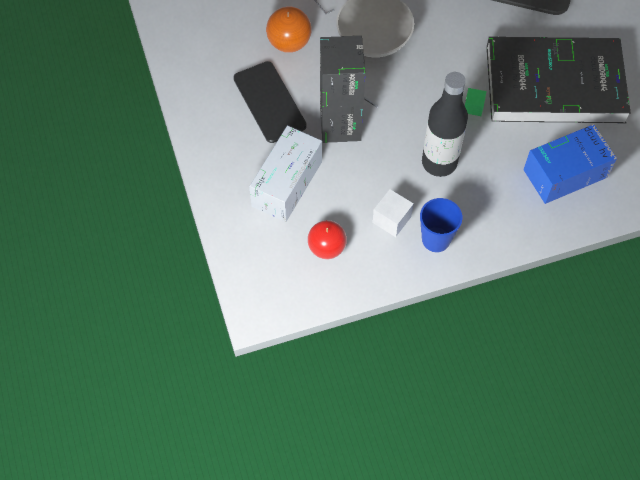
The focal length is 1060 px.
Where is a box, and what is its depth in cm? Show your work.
Position in the image: (286, 173)
Edges: (263, 211), (309, 135)
Size in pixels = sqrt((309 - 263)^2 + (211 - 135)^2) = 89 px
Physical size ≈ 14.3 cm
Depth = focal length * physical size / size in pixels = 1060 * 14.3 / 89 = 170.3 cm
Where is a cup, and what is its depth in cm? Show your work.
Position in the image: (439, 222)
Edges: (441, 198), (441, 251)
Size in pixels = 251 - 198 = 53 px
Physical size ≈ 8.5 cm
Depth = focal length * physical size / size in pixels = 1060 * 8.5 / 53 = 170.0 cm
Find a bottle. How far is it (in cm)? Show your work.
Position in the image: (446, 128)
Edges: (428, 121), (465, 127)
Size in pixels = sqrt((465 - 428)^2 + (127 - 121)^2) = 37 px
Physical size ≈ 5.8 cm
Depth = focal length * physical size / size in pixels = 1060 * 5.8 / 37 = 166.2 cm
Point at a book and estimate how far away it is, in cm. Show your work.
Position in the image: (557, 80)
Edges: (489, 80), (625, 80)
Size in pixels = 625 - 489 = 136 px
Physical size ≈ 23.0 cm
Depth = focal length * physical size / size in pixels = 1060 * 23.0 / 136 = 179.3 cm
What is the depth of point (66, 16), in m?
2.837
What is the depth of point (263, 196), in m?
1.674
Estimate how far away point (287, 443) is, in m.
2.315
